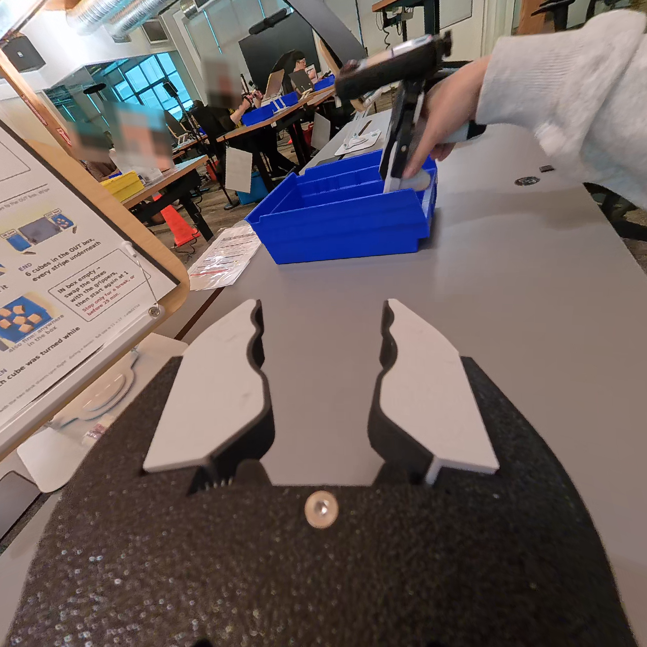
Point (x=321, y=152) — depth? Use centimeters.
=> Looks like 125.7 cm.
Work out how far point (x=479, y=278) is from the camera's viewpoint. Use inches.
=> 13.3 in.
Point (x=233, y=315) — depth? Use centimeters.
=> The depth is 11.0 cm.
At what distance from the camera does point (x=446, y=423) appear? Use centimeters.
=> 6.8 cm or so.
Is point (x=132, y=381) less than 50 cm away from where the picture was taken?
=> Yep
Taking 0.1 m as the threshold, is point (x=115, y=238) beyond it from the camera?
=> Yep
